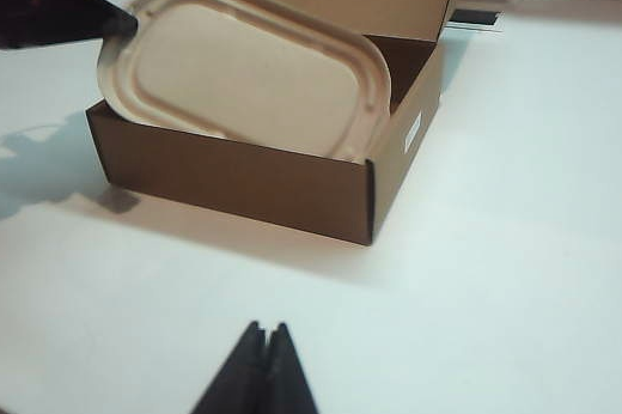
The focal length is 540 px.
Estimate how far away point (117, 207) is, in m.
0.375
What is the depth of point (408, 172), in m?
0.393
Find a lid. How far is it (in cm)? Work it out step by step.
Position in the image: (221, 62)
Endpoints: (107, 37), (388, 88)
Size in the image = √((388 - 107)² + (88 - 37)²) = 286 px
Physical size ≈ 19.5 cm
Depth = focal length · physical size / size in the image = 540 · 19.5 / 286 = 36.8 cm
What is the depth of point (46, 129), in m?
0.472
